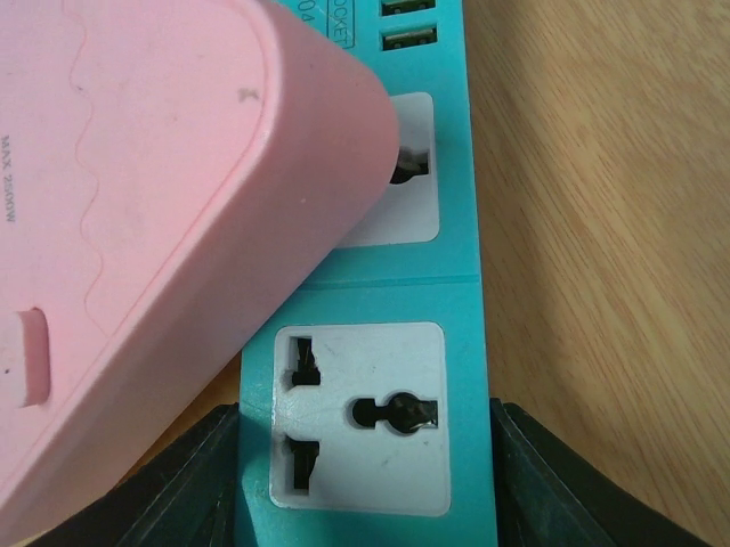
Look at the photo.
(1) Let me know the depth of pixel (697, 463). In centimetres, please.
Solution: 9.6 centimetres
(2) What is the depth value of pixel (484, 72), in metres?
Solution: 0.130 metres
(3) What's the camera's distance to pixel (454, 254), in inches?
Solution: 3.3 inches
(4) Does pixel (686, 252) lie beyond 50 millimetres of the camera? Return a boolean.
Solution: true
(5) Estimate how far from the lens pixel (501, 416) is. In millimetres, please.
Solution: 83 millimetres
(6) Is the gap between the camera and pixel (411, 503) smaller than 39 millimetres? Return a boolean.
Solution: false
